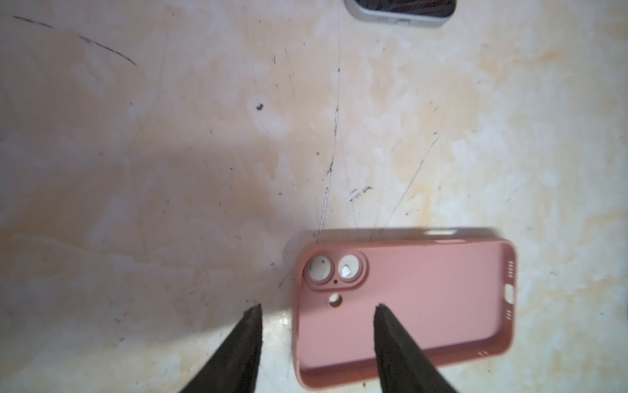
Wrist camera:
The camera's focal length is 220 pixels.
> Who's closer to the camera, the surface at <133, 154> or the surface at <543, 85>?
the surface at <133, 154>
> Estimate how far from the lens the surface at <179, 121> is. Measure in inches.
4.3 inches
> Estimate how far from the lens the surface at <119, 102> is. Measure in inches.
4.1 inches
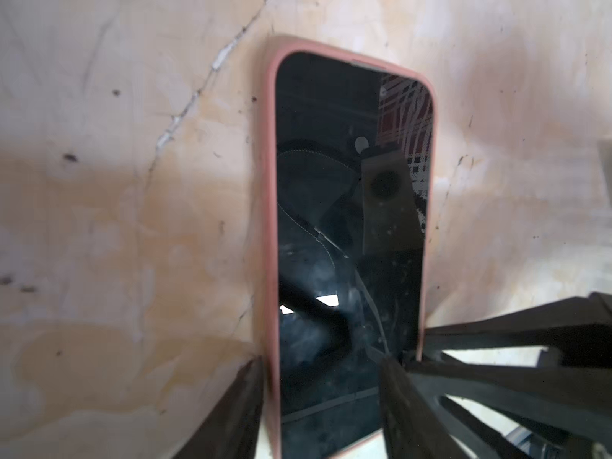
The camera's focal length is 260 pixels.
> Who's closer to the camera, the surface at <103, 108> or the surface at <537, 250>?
the surface at <103, 108>
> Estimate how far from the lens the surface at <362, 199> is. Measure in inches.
4.0 inches
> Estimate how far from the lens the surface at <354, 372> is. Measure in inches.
4.3 inches
